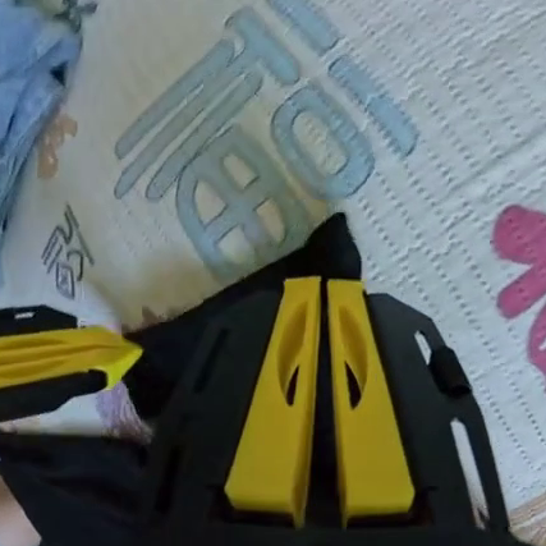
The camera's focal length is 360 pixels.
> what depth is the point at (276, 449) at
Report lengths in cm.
6.6
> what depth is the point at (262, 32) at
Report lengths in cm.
19.1
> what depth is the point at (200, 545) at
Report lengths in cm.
4.7
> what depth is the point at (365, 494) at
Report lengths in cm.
5.6
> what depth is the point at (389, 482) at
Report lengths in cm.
5.8
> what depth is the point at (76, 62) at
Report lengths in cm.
27.2
